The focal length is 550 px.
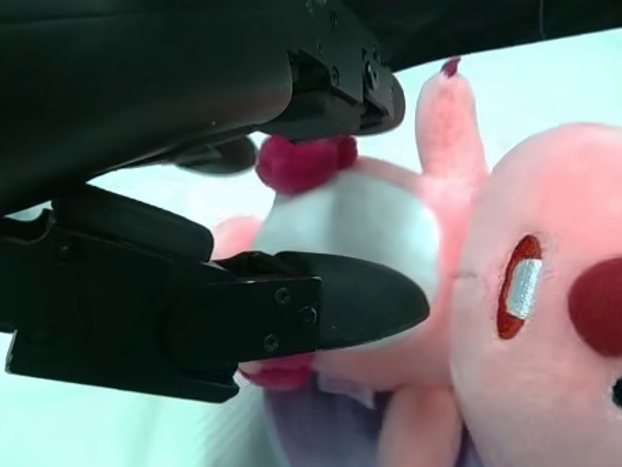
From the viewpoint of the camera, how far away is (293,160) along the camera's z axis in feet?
0.626

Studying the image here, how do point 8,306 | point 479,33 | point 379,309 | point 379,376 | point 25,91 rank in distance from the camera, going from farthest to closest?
point 479,33 → point 379,376 → point 379,309 → point 8,306 → point 25,91

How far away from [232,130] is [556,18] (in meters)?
0.798

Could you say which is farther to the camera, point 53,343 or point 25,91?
point 53,343

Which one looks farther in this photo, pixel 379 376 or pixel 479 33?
pixel 479 33

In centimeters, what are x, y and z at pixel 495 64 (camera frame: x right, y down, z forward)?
(16.2, -14.9, 48.7)

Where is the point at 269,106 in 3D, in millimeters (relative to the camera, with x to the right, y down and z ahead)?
(-7, -21, 93)

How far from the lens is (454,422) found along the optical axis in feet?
0.610

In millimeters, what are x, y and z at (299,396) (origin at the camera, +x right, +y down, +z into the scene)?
(-4, 64, 213)

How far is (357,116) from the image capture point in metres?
0.137

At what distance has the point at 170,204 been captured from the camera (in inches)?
14.86

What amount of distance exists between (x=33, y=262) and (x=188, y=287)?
0.027m

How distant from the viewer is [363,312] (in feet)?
0.441

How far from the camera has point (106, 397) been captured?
0.252m

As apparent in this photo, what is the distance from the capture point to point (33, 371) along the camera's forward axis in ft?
0.283

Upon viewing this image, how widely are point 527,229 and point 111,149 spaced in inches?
4.55

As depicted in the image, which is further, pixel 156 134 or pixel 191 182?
pixel 191 182

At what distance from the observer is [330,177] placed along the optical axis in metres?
0.195

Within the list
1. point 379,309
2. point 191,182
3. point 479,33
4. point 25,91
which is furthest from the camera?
point 479,33

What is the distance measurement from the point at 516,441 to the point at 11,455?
21.2 centimetres

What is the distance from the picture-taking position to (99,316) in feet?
0.300

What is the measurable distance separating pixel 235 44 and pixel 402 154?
324mm
